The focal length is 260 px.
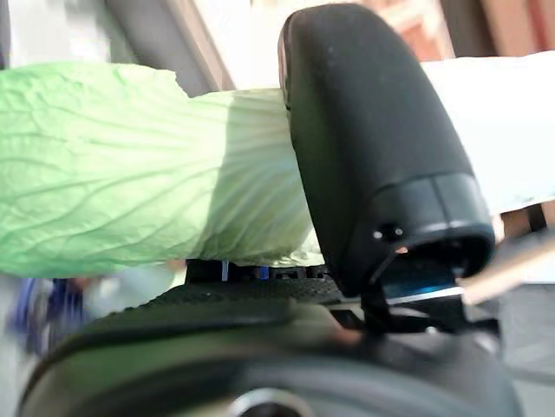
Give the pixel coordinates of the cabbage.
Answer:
[130,175]

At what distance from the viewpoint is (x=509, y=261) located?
47.9 cm
